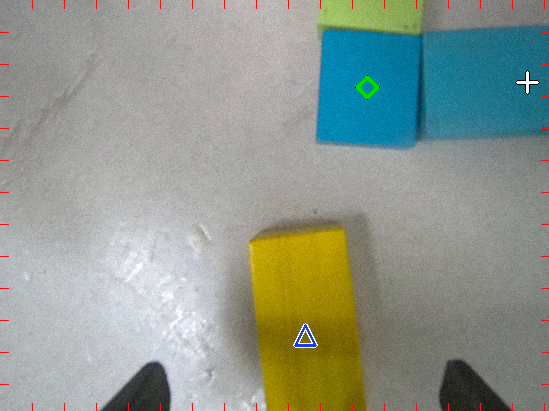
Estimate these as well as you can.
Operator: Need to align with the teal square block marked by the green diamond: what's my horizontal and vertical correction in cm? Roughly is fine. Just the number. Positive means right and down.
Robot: (2, -6)
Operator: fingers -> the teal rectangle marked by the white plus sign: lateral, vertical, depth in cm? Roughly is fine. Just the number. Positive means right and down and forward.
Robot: (6, -6, 5)
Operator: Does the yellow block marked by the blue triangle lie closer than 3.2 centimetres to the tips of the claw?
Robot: Yes
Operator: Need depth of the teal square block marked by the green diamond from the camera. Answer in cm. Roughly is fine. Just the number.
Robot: 11
